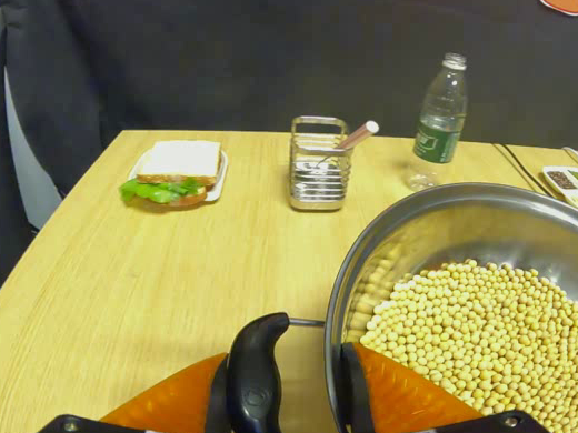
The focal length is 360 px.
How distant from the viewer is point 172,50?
2.004ft

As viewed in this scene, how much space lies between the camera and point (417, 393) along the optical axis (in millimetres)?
101

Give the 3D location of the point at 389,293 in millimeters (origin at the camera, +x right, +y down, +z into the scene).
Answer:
(68, 61, 232)

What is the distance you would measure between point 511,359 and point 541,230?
121 mm

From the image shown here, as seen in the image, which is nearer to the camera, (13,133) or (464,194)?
(464,194)

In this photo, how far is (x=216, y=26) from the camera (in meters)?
0.578

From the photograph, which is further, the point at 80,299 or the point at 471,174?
the point at 471,174

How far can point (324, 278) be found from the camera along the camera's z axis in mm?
382

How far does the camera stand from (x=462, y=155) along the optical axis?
1.968 feet

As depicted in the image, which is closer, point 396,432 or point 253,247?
point 396,432

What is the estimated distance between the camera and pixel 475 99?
26.26 inches

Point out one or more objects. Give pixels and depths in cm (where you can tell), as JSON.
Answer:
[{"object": "sandwich plate", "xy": [176, 172], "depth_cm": 44.5}, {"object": "wire basket", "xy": [317, 163]}, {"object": "wooden table", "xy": [109, 298], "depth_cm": 33.0}, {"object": "steel pot", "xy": [486, 224], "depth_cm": 24.6}]

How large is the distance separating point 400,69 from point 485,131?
0.274 metres

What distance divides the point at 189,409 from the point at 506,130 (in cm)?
88.0

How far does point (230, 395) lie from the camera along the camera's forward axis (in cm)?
11.1

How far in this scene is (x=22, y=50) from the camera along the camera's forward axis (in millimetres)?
497

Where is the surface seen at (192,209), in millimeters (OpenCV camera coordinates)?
(-128, -9, 463)

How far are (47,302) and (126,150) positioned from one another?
14.71 inches
